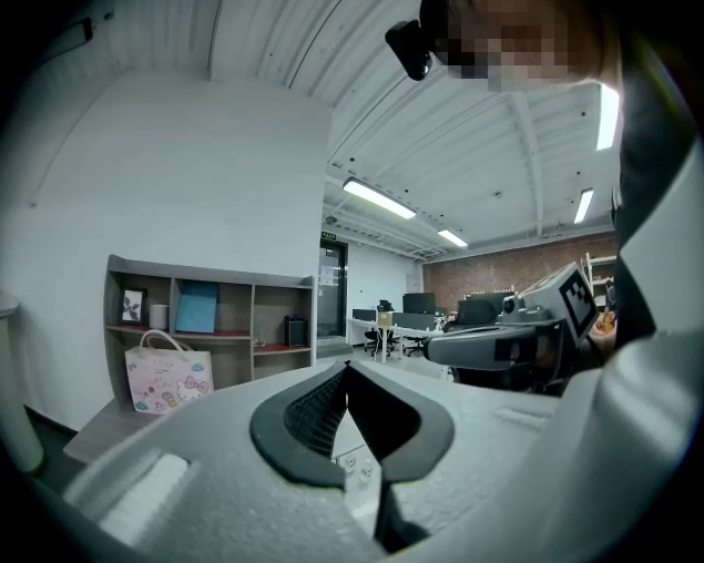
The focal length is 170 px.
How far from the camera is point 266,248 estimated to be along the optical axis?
0.762 meters

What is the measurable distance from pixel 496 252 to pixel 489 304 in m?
4.003

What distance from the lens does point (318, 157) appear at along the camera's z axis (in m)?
0.981

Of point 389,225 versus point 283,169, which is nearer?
point 283,169

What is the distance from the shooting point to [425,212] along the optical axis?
2.927 metres

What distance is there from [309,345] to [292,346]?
81 mm

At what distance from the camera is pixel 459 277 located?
4426 mm

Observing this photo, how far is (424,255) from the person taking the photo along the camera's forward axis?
5074mm

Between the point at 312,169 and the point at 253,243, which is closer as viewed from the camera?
the point at 253,243

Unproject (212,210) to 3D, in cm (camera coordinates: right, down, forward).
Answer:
(-65.9, -33.4, 61.9)

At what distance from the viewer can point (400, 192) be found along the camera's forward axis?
2385 millimetres

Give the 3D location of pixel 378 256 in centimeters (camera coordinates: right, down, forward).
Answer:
(74.4, -69.9, 461.8)

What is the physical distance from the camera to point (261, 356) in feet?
2.277

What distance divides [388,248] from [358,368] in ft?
14.811

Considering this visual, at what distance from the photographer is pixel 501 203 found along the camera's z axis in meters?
2.251

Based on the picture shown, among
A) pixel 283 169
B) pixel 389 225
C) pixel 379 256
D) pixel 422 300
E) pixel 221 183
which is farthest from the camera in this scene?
pixel 379 256

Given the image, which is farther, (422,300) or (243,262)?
(422,300)

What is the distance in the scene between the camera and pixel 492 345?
11.0 cm

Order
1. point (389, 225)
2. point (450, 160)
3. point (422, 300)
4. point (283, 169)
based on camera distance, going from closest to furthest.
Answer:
point (283, 169)
point (450, 160)
point (422, 300)
point (389, 225)

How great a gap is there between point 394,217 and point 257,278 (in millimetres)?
3035

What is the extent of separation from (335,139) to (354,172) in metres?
0.567

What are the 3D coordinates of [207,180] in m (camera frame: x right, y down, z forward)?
(-0.716, -0.500, 0.599)

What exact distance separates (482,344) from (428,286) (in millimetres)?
5577
